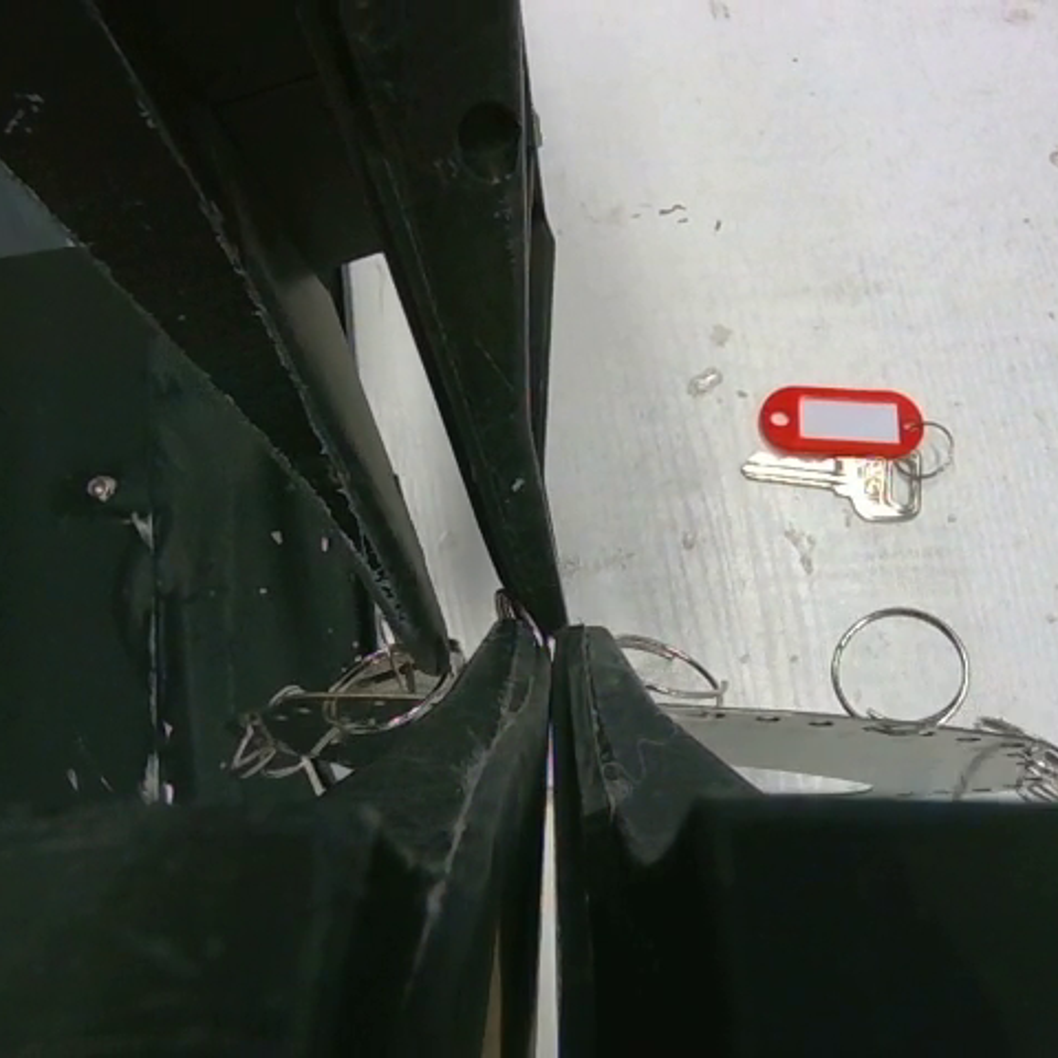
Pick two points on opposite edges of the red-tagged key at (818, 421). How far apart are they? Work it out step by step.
Physical size ≈ 5.0 cm
Edge pixels: (759, 419), (924, 425)
Size in the image = √((924 - 759)² + (425 - 419)²) = 165 px
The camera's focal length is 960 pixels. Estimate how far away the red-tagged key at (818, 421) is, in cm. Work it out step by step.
Distance = focal length · physical size / size in the image = 960 · 5.0 / 165 = 29.1 cm
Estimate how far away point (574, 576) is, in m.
0.28
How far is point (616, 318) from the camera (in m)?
0.31
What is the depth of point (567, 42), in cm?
33.6
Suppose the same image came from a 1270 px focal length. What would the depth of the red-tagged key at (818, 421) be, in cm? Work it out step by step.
Distance = focal length · physical size / size in the image = 1270 · 5.0 / 165 = 38.5 cm
